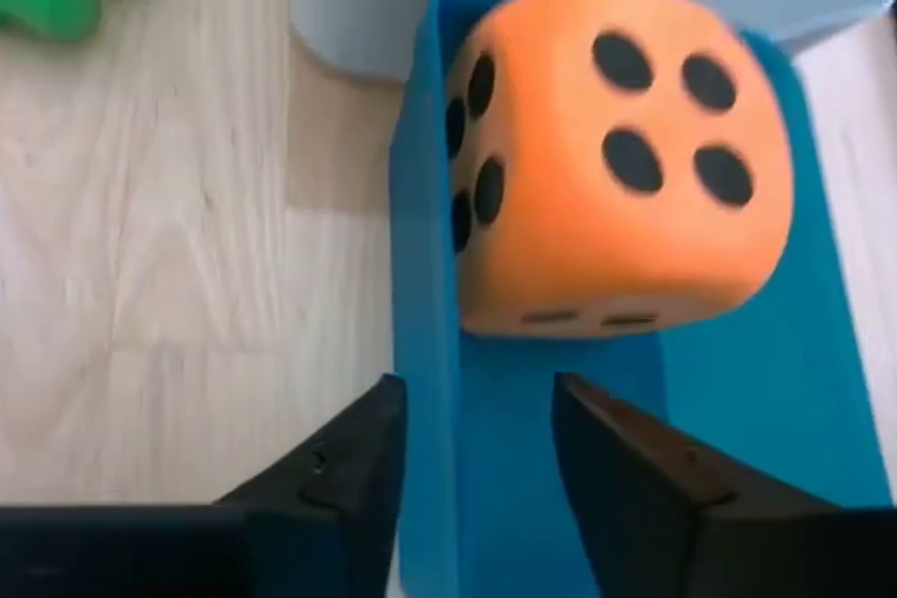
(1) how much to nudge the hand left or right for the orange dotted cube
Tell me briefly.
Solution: Approximately 3 cm right.
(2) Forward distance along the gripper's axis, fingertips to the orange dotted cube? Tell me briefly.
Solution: Roughly 2 cm ahead of the tips.
